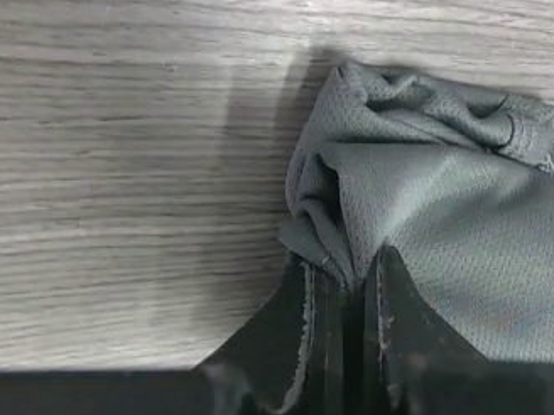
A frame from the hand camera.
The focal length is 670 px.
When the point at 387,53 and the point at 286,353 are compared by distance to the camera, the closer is the point at 286,353.
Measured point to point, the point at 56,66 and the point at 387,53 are 3 inches apart.
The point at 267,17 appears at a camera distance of 5 inches.
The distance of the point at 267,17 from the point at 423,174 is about 2 inches.
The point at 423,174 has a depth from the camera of 6 inches.
